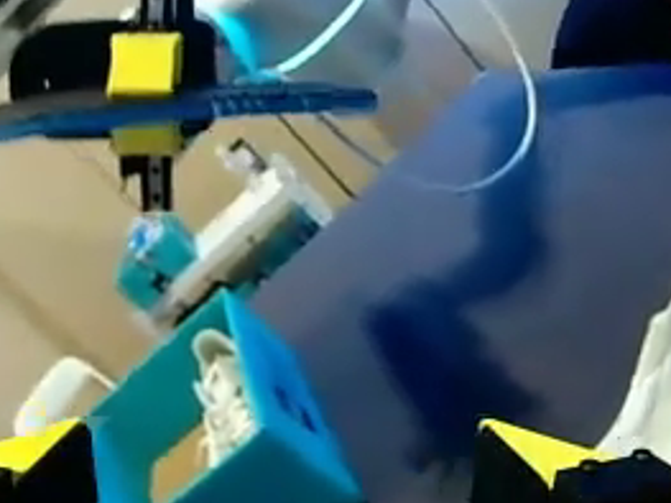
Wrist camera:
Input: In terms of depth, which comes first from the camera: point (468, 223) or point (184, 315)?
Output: point (468, 223)
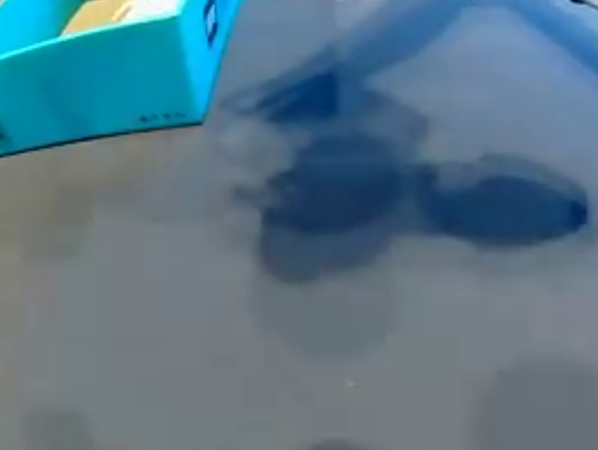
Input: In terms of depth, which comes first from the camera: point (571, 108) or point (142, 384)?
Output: point (142, 384)
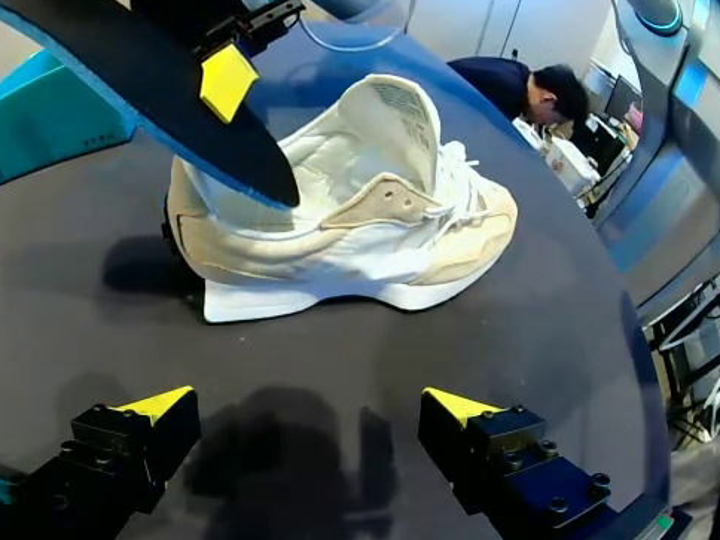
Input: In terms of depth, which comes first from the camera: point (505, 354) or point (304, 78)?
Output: point (505, 354)
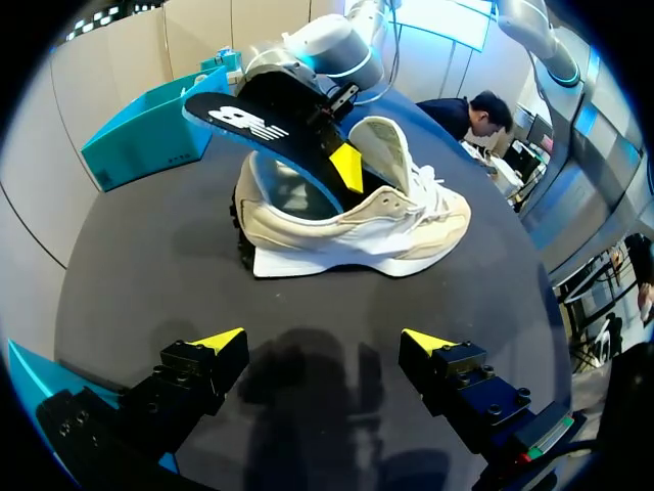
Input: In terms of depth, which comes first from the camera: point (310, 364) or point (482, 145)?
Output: point (310, 364)
